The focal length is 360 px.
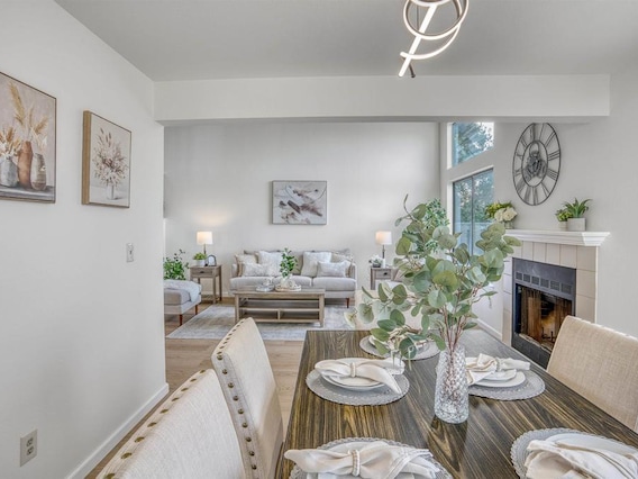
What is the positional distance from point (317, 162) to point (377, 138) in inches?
44.7

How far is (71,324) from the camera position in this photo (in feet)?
5.68

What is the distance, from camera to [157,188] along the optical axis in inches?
103

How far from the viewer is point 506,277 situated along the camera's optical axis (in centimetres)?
373

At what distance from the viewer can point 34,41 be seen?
1.53 m

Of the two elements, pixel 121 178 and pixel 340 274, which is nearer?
pixel 121 178

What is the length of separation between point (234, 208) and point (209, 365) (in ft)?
11.4

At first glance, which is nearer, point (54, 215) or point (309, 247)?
point (54, 215)

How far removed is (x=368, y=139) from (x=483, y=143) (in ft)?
6.97

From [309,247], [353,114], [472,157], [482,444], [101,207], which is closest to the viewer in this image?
[482,444]

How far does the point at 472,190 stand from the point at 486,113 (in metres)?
2.90

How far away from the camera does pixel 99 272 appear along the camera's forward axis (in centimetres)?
194

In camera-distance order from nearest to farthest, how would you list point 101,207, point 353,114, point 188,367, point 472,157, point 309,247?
point 101,207 < point 353,114 < point 188,367 < point 472,157 < point 309,247

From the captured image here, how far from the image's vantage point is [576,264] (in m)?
2.68

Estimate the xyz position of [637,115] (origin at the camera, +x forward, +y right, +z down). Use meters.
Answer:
(2.21, 1.94, -0.76)

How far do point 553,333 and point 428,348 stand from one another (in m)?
2.26

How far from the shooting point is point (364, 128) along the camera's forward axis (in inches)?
247

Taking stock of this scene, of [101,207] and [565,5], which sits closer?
[565,5]

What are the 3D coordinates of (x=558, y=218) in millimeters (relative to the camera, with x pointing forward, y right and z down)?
(2827, 1872, -163)

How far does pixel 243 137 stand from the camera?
630 cm

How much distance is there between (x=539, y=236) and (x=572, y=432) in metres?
2.47

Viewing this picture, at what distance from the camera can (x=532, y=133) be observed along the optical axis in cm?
333

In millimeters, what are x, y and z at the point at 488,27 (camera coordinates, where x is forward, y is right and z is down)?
(1826, 853, -1069)
